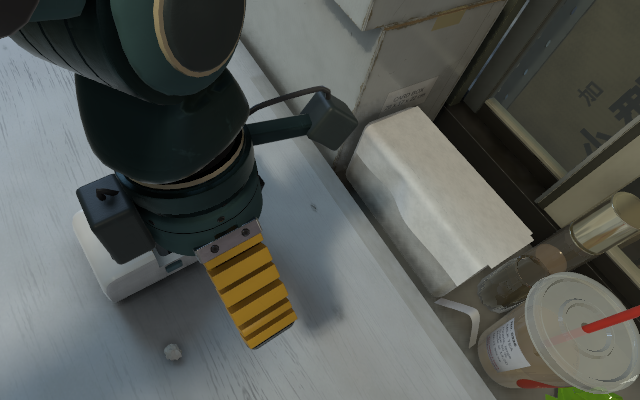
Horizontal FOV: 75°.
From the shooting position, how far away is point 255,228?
23.2 cm

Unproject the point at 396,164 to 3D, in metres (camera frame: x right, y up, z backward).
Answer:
(0.081, 0.038, -0.440)

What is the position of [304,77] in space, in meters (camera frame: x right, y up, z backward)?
(-0.019, 0.150, -0.508)

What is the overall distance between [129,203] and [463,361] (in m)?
0.37

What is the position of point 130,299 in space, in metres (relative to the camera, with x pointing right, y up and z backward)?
(-0.180, -0.095, -0.395)

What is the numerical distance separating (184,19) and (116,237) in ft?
0.40

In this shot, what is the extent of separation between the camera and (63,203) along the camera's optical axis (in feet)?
1.42

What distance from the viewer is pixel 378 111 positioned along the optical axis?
0.48 metres

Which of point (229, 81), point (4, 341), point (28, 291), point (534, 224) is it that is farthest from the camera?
point (534, 224)

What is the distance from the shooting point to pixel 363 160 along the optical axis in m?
0.48

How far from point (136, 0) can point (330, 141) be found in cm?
13.9

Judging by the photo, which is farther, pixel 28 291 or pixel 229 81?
pixel 28 291

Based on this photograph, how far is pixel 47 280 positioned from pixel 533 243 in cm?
56.0

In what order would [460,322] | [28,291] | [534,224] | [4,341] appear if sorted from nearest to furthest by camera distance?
[4,341] < [28,291] < [460,322] < [534,224]

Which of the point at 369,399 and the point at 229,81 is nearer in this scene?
the point at 229,81

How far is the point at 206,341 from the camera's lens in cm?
38.8

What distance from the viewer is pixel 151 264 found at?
36.7 centimetres

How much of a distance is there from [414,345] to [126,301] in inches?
11.28

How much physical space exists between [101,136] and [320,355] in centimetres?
30.2

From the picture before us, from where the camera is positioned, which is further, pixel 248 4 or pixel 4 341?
pixel 248 4

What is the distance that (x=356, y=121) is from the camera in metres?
0.24

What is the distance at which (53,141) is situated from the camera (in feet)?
1.53

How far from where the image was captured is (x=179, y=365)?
0.37 m
